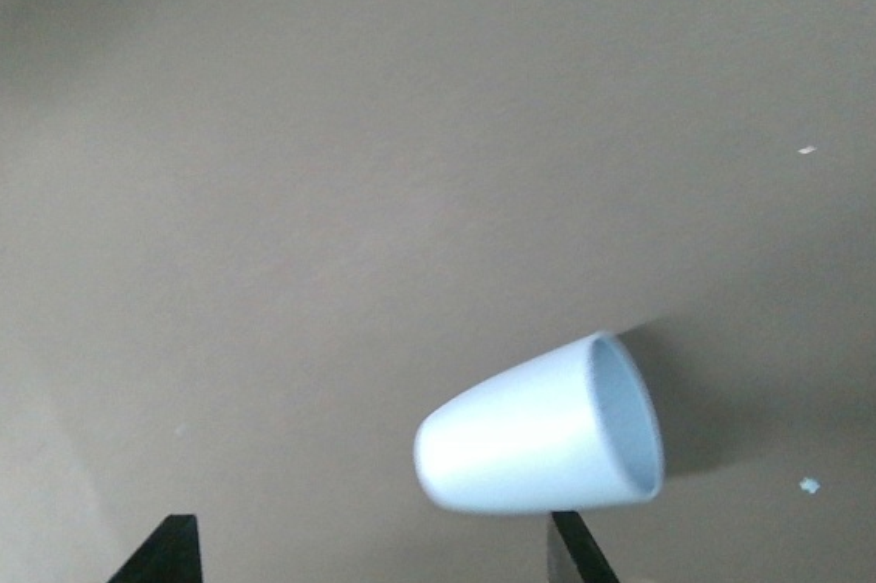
<question>From where this photo was taken, how far away is the cup in centimeters? Number only.</question>
<answer>25.6</answer>
<question>Shift needed to aim at the cup, excluding any forward motion in centimeters? Number only. Count right and up as positive.</question>
<answer>[7.1, 0.7]</answer>
